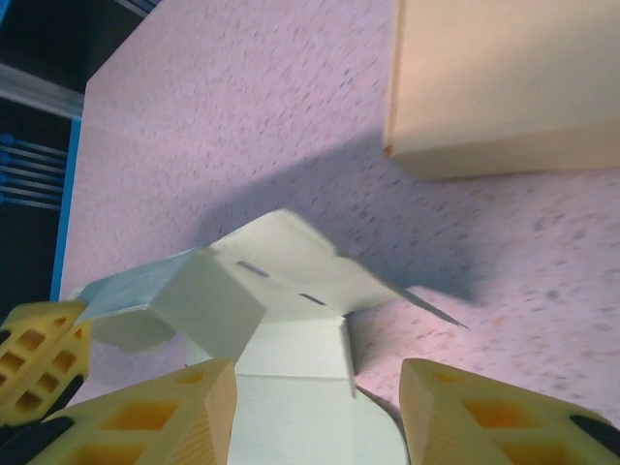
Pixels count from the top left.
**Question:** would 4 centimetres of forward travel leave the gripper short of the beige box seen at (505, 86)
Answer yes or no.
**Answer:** Yes.

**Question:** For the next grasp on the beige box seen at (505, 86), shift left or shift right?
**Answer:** Right.

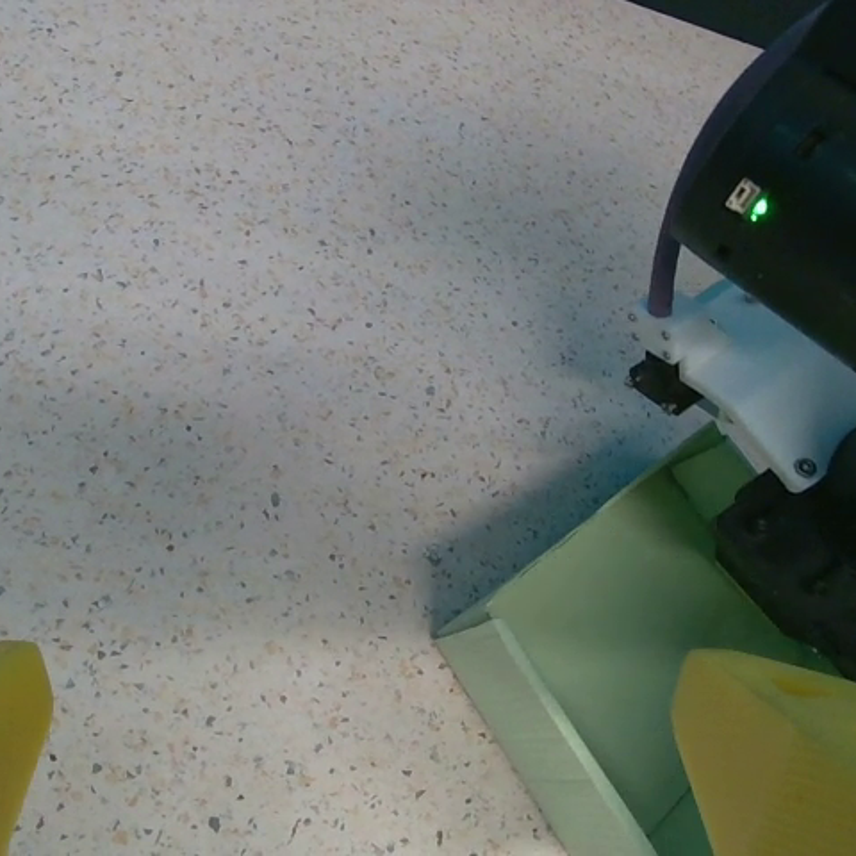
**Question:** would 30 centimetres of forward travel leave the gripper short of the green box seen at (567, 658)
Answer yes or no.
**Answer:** No.

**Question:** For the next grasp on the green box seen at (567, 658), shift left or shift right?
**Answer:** Right.

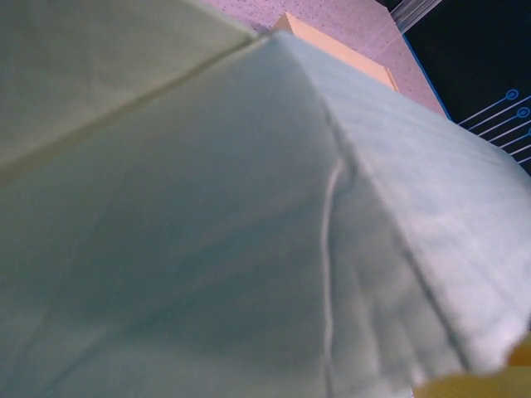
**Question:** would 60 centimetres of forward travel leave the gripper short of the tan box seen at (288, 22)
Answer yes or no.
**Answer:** No.

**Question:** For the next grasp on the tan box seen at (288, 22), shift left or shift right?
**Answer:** Right.

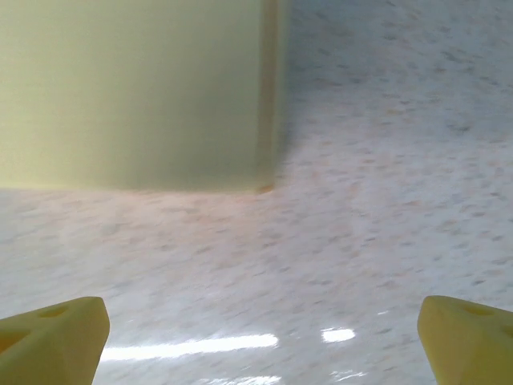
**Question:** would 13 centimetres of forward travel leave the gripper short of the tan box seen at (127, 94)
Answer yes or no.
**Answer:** No.

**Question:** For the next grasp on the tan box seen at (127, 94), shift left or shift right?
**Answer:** Left.

